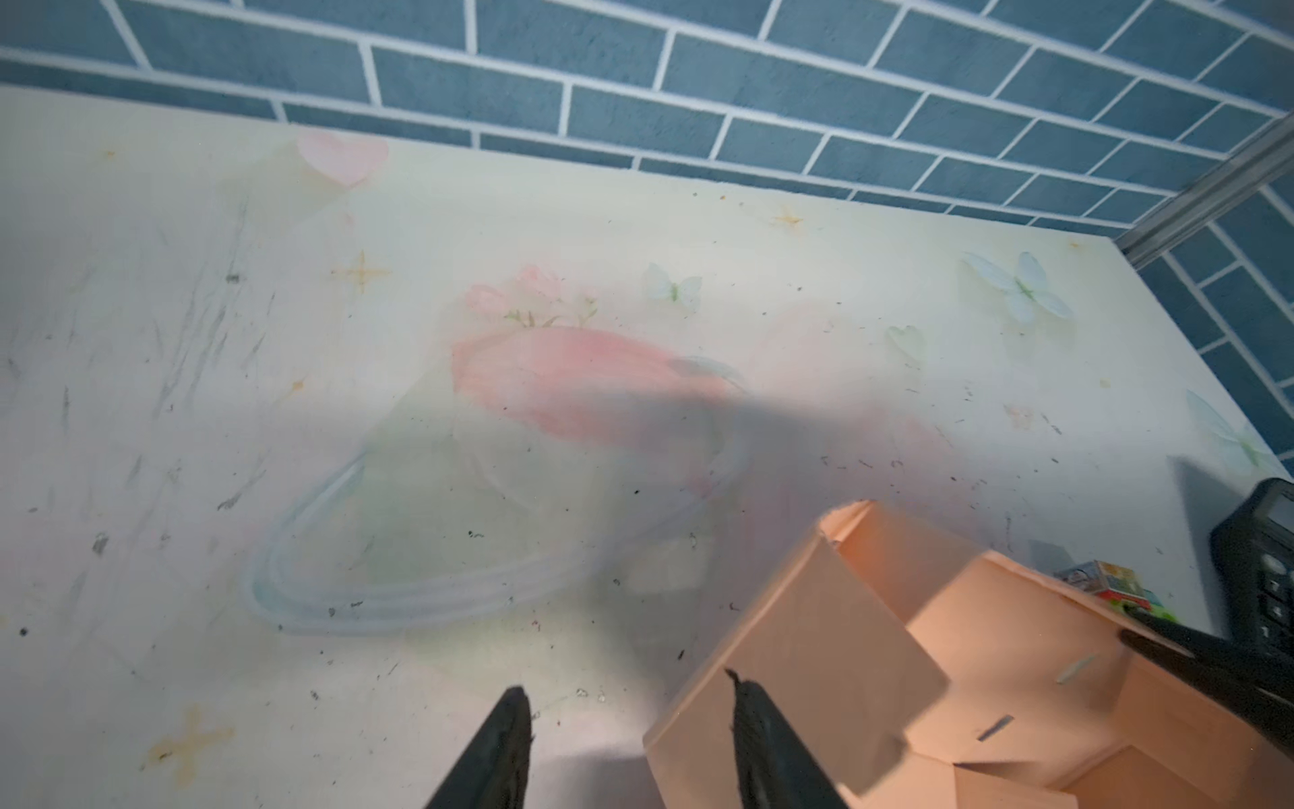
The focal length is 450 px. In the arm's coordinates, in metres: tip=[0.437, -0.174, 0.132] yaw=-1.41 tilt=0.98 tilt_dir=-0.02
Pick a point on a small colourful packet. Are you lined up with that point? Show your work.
Small colourful packet: pixel (1106, 581)
Where the gripper would land if lowered vertically: (548, 706)
Offset right in the image: about 0.326 m
Offset up in the image: about 0.060 m
Image right, in the arm's axes = (cos(yaw), sin(yaw)) = (cos(-1.41), sin(-1.41)) = (0.160, -0.987)
Image up, in the arm's axes = (-sin(yaw), cos(yaw)) = (0.987, 0.160)
Move = offset right * image right + offset up * image up = 0.326 * (0.160, -0.987) + 0.060 * (0.987, 0.160) = (0.111, -0.312) m
New position = tip + move = (0.437, -0.174) + (0.111, -0.312) = (0.548, -0.486) m
Distance to move = sqrt(0.111^2 + (-0.312)^2) = 0.331 m
Lined up (within 0.02 m)? 0.331 >= 0.02, so no
